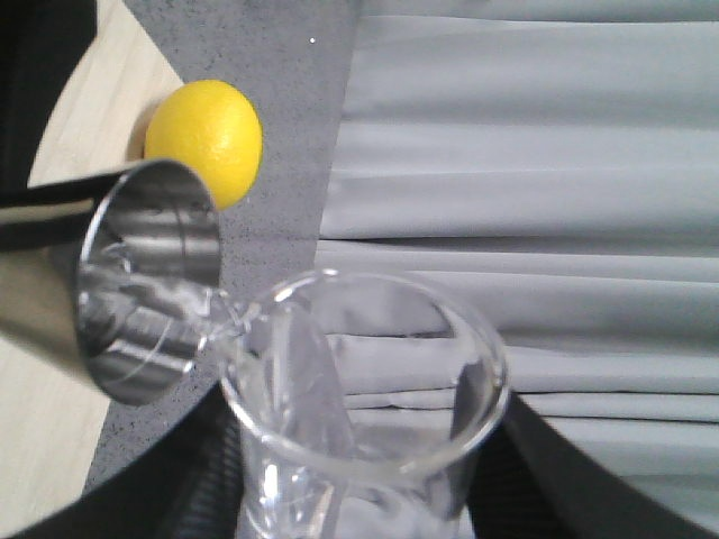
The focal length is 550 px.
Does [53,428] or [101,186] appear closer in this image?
[101,186]

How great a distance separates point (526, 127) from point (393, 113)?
0.18m

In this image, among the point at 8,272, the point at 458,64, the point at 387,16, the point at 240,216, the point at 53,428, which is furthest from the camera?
the point at 387,16

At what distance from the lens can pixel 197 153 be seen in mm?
300

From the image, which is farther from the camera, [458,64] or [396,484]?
[458,64]

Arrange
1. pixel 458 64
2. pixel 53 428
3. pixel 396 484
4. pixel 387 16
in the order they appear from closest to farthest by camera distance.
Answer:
1. pixel 396 484
2. pixel 53 428
3. pixel 458 64
4. pixel 387 16

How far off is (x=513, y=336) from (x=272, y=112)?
1.183ft

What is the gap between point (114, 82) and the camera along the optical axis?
30.0 cm

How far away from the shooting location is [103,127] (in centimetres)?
29.4

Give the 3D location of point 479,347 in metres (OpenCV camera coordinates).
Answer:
(0.023, 0.018, 0.108)

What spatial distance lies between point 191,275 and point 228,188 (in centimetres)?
19.8

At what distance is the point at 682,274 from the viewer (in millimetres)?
571

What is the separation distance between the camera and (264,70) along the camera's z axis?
20.76 inches

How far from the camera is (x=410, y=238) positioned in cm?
69.0

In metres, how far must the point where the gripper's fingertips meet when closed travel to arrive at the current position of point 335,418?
0.007

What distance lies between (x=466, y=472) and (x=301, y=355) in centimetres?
3.7

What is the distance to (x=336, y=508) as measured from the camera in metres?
0.09

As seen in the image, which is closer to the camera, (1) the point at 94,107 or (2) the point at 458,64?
(1) the point at 94,107

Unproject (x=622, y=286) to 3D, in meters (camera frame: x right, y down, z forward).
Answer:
(0.270, 0.030, 0.576)

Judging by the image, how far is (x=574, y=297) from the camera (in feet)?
1.94

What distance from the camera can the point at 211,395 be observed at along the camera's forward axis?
3.91 inches

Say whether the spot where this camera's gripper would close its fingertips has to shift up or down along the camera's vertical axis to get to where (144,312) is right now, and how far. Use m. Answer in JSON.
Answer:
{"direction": "up", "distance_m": 0.020}

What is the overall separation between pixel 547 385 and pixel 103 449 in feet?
1.35

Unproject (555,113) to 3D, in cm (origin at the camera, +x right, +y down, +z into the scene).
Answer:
(25.1, -18.8, 72.4)

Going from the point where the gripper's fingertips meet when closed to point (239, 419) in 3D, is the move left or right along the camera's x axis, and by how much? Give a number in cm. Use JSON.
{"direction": "left", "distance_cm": 2.0}

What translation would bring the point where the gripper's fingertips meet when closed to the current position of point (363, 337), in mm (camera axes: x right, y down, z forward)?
(-1, -15, -2)

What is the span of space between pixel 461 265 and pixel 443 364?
0.53 meters
